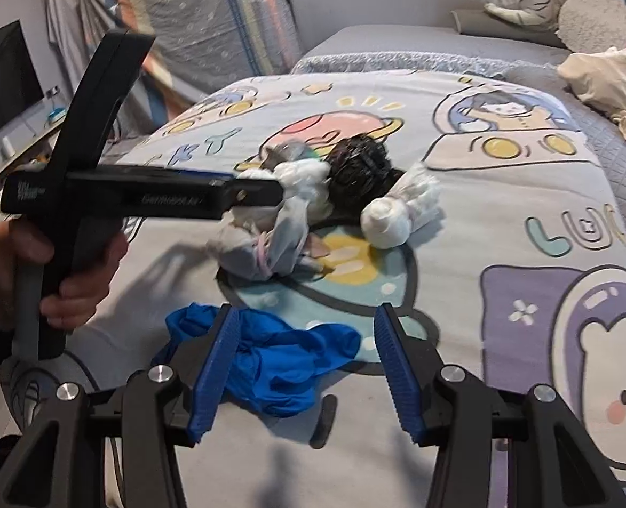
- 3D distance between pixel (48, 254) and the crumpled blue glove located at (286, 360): 14.4 cm
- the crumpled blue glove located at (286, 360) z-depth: 16.1 cm
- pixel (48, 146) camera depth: 198.5 cm
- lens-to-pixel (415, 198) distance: 23.0 cm
